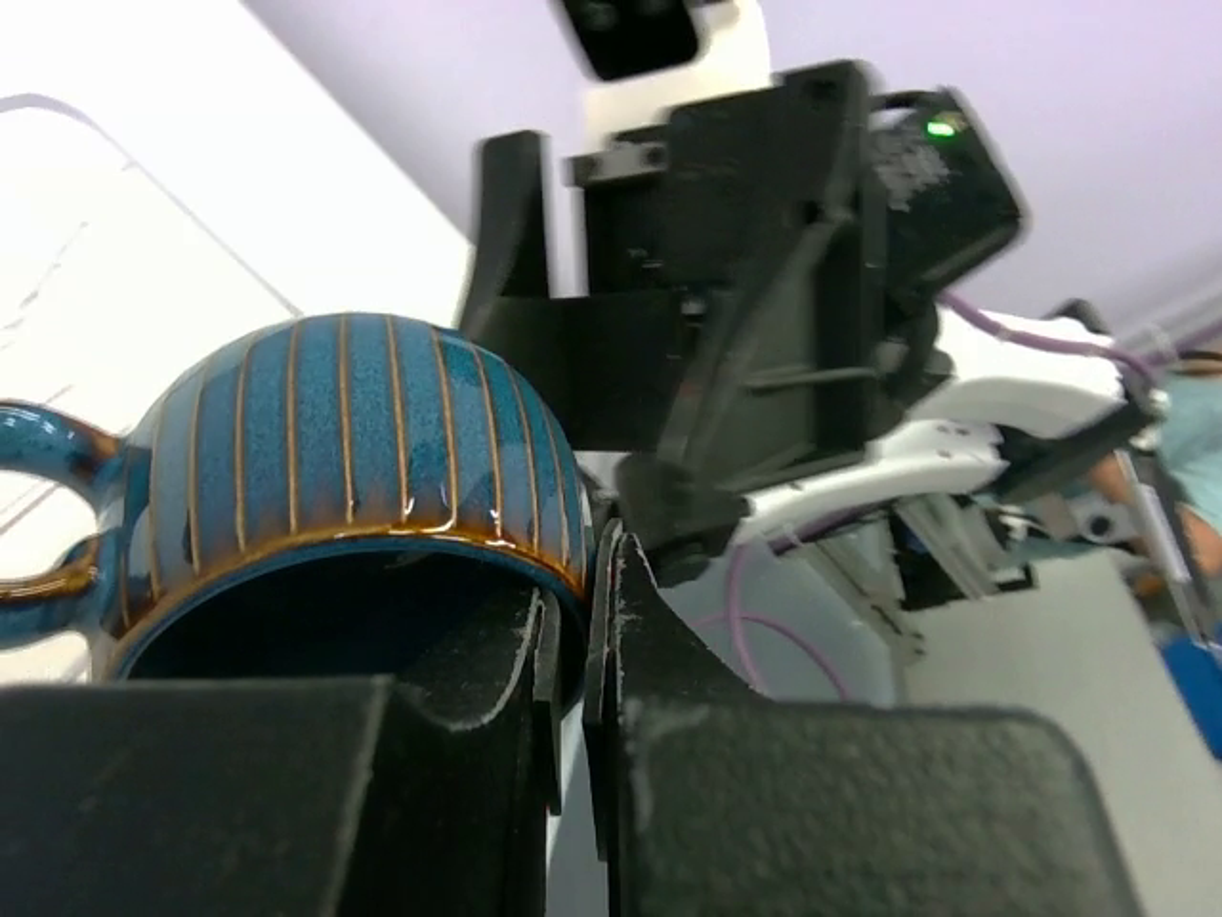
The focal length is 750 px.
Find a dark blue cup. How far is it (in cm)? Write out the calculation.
Pixel: (329, 434)
Opposite edges: (97, 509), (573, 460)
Size in pixels = sqrt((573 - 97)**2 + (509 - 460)**2) = 479 px
True size ~ 7.4 cm
Distance = focal length * true size / size in pixels = 750 * 7.4 / 479 = 11.6 cm
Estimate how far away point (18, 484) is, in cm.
31.5
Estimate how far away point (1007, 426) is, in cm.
49.4
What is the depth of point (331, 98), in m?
0.661
